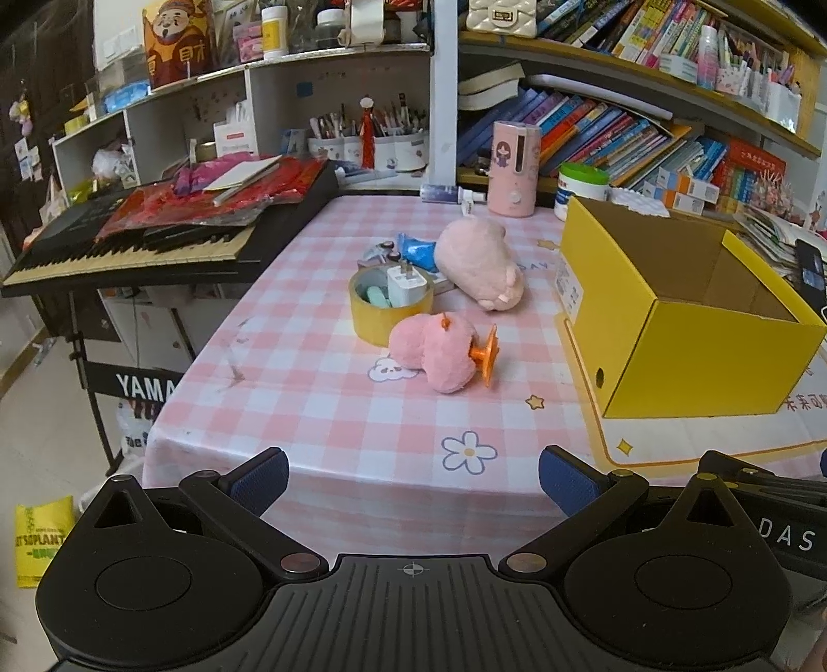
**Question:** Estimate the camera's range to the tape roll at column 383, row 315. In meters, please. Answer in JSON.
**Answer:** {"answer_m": 0.345}

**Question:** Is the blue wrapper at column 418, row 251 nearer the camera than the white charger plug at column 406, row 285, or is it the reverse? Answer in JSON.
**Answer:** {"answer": "white charger plug"}

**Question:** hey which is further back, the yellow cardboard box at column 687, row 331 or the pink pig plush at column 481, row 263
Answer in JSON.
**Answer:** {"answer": "pink pig plush"}

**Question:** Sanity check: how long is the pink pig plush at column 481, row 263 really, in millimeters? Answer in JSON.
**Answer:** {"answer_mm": 109}

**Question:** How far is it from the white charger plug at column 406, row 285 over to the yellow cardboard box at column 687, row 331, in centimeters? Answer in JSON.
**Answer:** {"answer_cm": 24.7}

